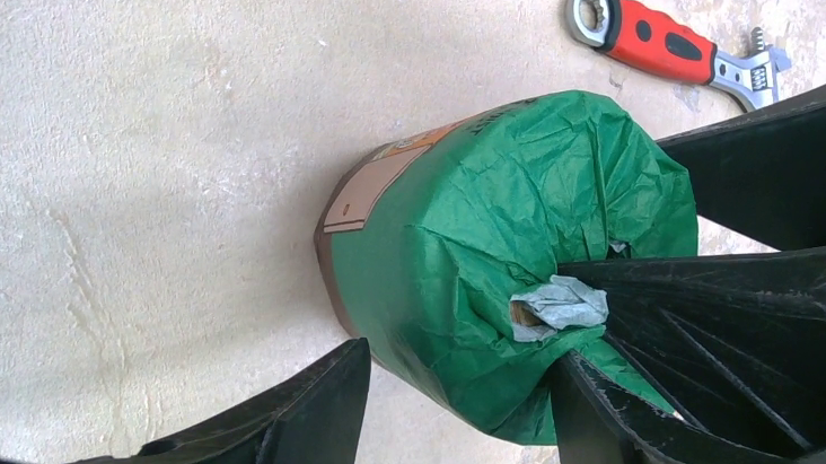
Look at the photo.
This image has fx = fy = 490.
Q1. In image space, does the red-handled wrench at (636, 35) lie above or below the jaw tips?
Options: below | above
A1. above

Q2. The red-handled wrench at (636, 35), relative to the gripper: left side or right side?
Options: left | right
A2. right

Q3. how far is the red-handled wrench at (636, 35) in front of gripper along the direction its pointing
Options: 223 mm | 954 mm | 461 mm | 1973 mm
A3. 223 mm

